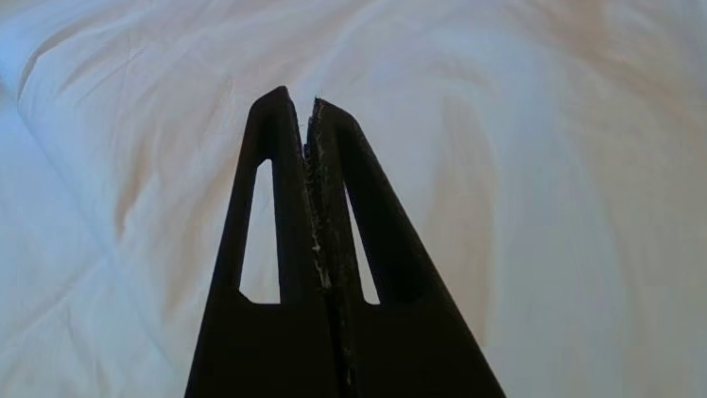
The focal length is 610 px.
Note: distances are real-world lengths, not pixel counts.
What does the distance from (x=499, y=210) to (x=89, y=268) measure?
13.62 inches

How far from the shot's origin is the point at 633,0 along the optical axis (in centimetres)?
40.2

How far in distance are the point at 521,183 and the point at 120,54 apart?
35.7 cm

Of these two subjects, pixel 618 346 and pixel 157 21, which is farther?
pixel 157 21

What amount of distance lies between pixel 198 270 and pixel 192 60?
0.189 m

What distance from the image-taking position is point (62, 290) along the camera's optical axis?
1.643 ft

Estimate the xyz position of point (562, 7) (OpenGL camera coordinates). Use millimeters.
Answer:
(136, 127, -416)

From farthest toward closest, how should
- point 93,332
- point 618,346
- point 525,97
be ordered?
point 93,332 > point 525,97 > point 618,346

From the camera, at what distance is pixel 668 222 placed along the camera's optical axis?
1.004 ft

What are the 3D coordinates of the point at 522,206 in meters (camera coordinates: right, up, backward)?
(0.088, -0.003, -0.346)

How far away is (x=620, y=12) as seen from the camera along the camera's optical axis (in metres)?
0.399

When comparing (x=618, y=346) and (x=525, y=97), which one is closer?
(x=618, y=346)

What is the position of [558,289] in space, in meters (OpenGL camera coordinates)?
(0.096, -0.043, -0.315)

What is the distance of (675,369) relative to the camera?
27.6 centimetres

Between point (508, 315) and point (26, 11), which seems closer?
point (508, 315)

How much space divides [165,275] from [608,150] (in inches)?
11.02

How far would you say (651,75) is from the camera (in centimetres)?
35.9

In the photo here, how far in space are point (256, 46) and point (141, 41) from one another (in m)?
0.114

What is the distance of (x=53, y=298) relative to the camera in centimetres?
50.1

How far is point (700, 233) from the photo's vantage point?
0.975 ft

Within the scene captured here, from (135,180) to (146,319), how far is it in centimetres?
10.7

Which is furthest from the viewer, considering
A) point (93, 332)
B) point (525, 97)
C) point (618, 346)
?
point (93, 332)

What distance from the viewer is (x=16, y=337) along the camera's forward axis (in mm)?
489
